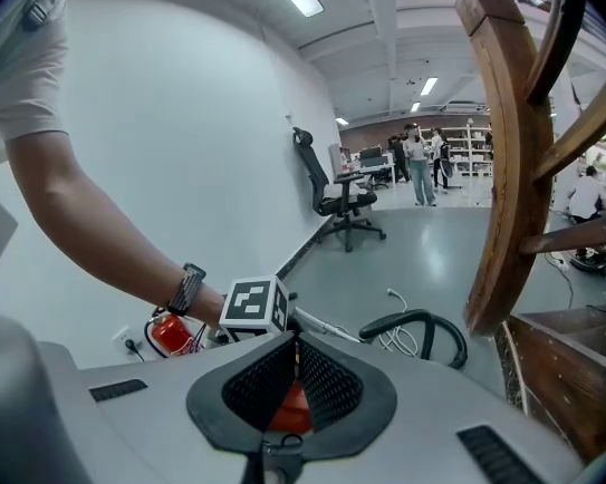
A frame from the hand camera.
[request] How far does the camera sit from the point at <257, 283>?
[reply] 0.20 meters.
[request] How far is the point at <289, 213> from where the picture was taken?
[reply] 1.39 meters.
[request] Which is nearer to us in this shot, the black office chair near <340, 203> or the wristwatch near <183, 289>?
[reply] The wristwatch.
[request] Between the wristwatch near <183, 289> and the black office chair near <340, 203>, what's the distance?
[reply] 1.36 meters.
